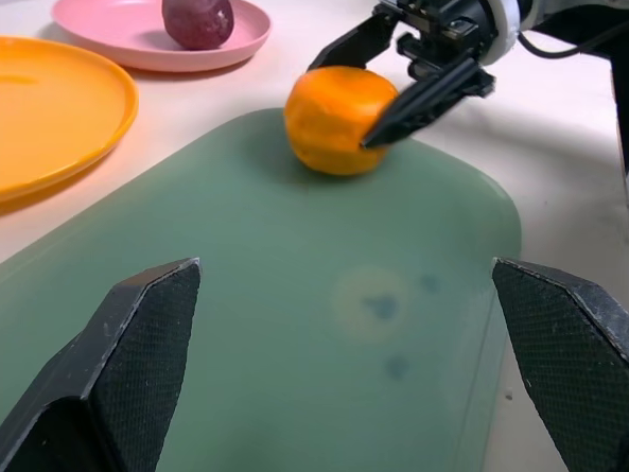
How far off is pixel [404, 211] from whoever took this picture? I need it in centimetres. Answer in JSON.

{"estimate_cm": 25.1}

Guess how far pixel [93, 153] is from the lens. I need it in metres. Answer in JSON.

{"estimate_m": 0.233}

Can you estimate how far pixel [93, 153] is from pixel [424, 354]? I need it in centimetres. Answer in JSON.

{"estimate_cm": 20.5}

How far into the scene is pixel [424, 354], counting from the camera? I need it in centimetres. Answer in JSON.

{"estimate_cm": 18.3}

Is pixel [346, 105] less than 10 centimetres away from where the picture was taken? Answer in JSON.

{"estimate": false}

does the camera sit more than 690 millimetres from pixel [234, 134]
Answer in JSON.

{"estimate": false}

